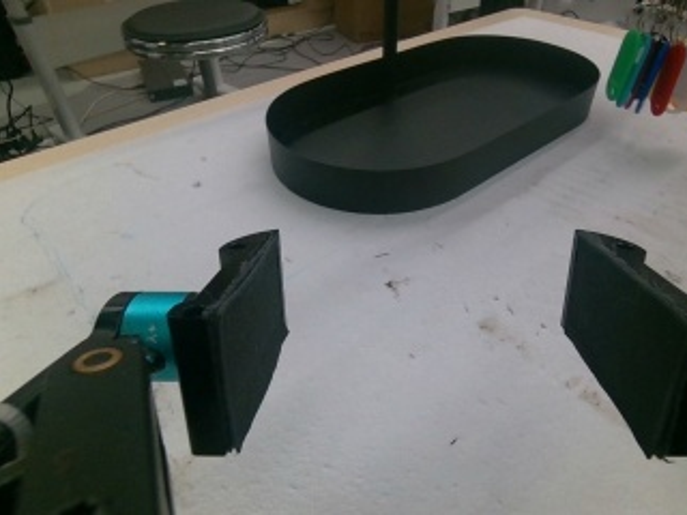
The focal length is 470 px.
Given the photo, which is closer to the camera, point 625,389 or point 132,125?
point 625,389

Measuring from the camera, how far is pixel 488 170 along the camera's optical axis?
29.4cm

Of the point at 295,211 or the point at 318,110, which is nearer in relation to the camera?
the point at 295,211

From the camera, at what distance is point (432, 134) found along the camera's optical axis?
1.154 feet

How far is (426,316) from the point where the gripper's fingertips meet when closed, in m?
0.107

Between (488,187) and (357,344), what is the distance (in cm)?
15.0

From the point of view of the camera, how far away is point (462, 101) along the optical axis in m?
0.393

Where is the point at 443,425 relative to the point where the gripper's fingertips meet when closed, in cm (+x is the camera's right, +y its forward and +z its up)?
(1.8, 6.2, -5.7)

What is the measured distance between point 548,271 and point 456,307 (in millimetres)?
57

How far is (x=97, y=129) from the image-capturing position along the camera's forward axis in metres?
1.763

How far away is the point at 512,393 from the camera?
0.181m

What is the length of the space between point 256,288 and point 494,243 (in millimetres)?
193

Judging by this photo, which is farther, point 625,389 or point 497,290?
point 497,290

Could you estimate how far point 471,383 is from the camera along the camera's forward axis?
186 mm

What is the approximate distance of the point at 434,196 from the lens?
0.900 ft

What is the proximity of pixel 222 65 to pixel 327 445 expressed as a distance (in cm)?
233.5

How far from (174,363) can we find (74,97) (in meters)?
2.306

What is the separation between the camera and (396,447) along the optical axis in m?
0.168

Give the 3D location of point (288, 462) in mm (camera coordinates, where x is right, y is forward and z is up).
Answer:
(-19, 167, -73)

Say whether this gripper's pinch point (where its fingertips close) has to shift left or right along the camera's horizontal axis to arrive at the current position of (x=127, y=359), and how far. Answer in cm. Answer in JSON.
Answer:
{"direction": "left", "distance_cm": 5.0}

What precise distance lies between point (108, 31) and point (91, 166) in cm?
146.4

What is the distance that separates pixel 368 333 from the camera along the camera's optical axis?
209 mm

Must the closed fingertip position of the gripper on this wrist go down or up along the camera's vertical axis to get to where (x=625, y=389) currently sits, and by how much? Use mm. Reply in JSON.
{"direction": "down", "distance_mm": 19}

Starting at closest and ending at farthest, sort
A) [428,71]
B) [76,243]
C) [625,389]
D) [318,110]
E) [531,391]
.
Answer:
1. [625,389]
2. [531,391]
3. [76,243]
4. [318,110]
5. [428,71]

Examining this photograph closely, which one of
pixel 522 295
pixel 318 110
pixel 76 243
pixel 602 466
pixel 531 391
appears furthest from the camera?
pixel 318 110

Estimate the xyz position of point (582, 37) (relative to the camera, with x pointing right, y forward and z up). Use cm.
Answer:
(28.9, 53.4, 26.6)

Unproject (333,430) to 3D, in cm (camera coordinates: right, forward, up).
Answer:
(-0.3, 17.5, -6.5)
